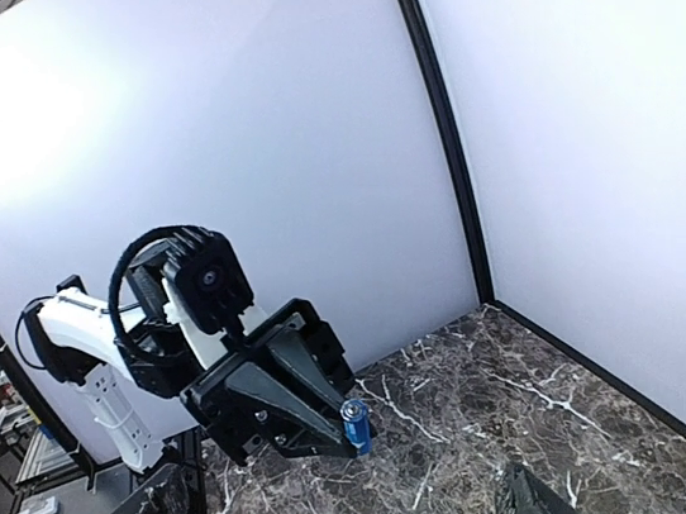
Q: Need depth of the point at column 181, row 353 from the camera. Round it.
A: 33 centimeters
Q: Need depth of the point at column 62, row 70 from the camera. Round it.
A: 60 centimeters
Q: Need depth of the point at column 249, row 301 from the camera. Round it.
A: 23 centimeters
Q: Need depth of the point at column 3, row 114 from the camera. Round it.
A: 58 centimeters
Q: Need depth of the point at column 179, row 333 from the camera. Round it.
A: 33 centimeters
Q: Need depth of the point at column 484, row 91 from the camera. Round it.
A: 70 centimeters
